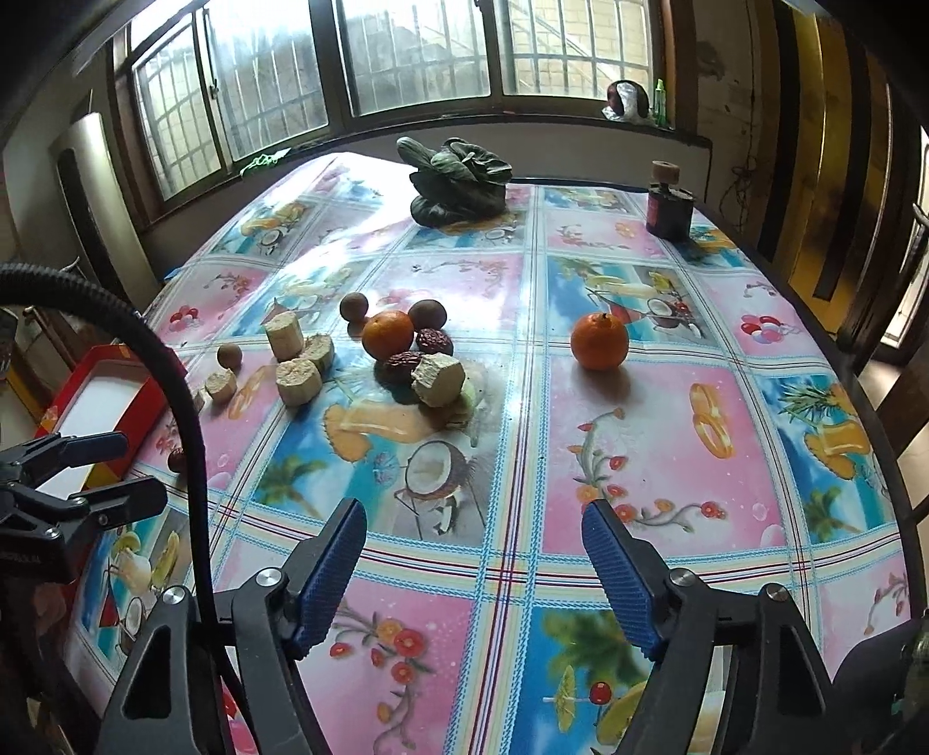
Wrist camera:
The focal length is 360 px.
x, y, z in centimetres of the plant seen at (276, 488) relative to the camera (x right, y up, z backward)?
(-10.3, -4.1, -17.1)
